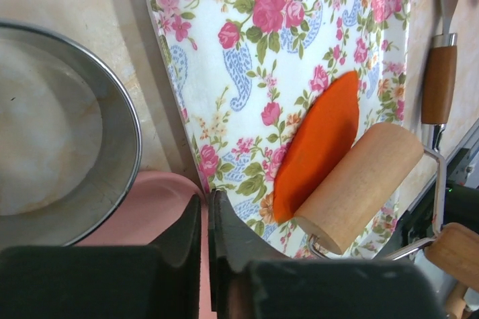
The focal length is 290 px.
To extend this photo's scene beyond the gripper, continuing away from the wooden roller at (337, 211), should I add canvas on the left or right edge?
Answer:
left
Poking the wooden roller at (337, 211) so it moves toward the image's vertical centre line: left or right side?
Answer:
right
